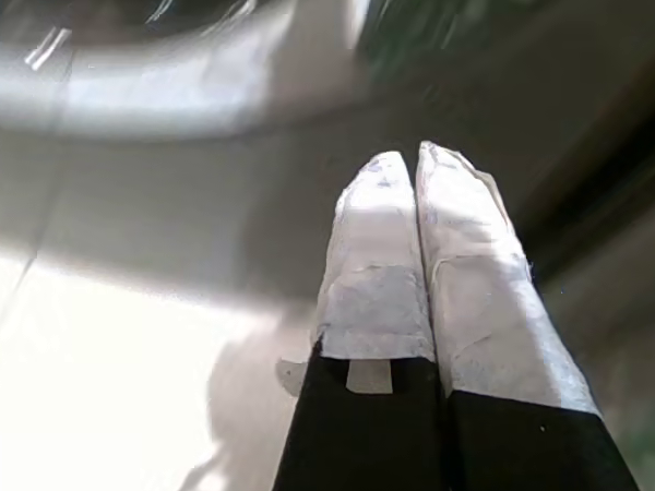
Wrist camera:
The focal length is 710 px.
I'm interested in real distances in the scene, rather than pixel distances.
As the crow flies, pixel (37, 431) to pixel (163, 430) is 10.3 cm.
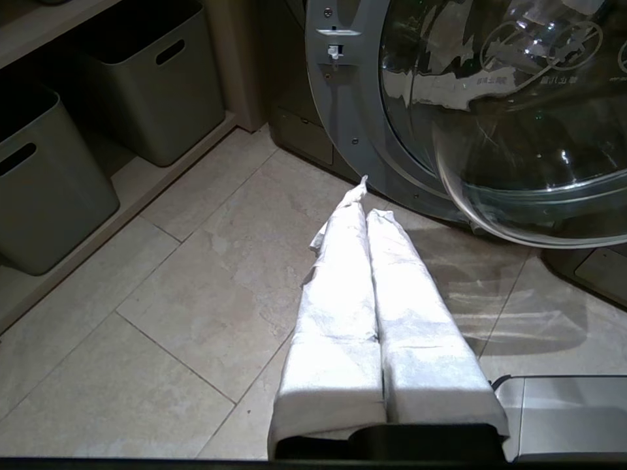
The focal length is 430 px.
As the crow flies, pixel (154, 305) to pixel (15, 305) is 29.4 cm.
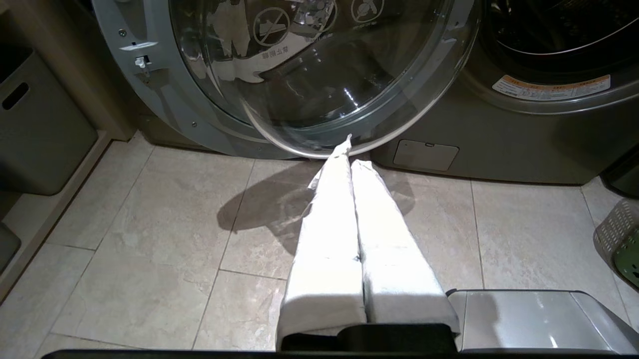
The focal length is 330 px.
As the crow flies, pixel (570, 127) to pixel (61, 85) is 133.6 cm.
